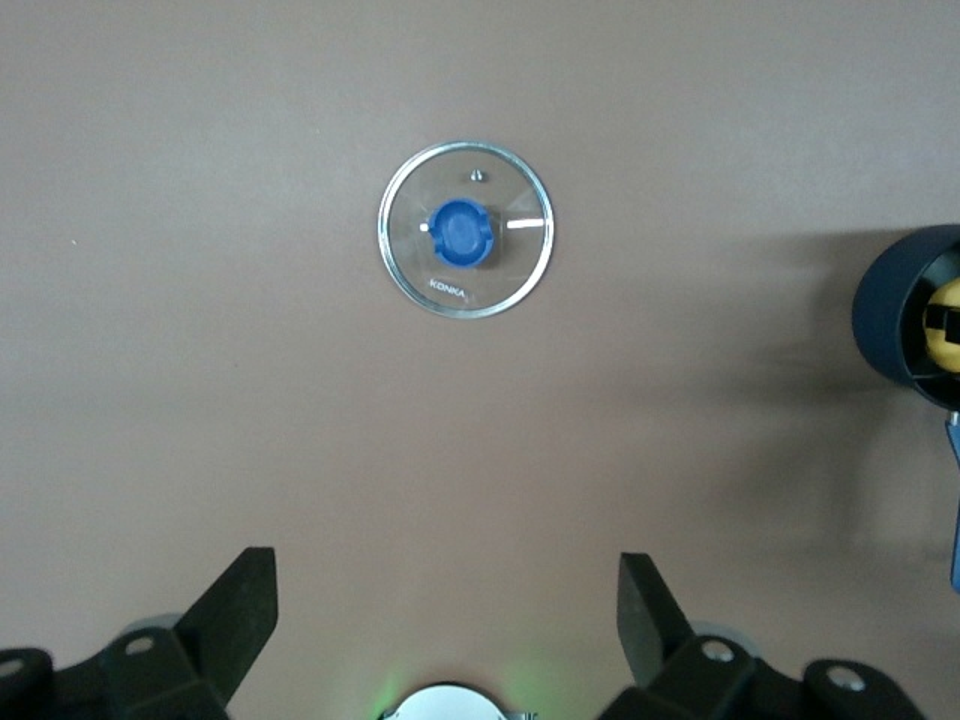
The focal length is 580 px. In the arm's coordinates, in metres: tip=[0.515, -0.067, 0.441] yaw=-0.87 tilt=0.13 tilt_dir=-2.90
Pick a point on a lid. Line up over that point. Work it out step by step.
Lid: pixel (467, 230)
Spot straight below the gripper: (498, 339)
Gap right in the image ≈ -0.024 m
Gap up in the image ≈ 0.109 m
Image right, in the arm's axes = (cos(yaw), sin(yaw)) = (cos(-0.87), sin(-0.87)) = (0.645, -0.764)
Image up, in the arm's axes = (-sin(yaw), cos(yaw)) = (0.764, 0.645)
Move = gap right × image right + gap up × image up = -0.024 × (0.645, -0.764) + 0.109 × (0.764, 0.645) = (0.068, 0.089) m
Goal = tip + move = (0.515, -0.067) + (0.068, 0.089) = (0.583, 0.022) m
Distance to move = √(0.068² + 0.089²) = 0.112 m
Lined up to begin with (within 0.02 m)? 0.112 ≥ 0.02, so no
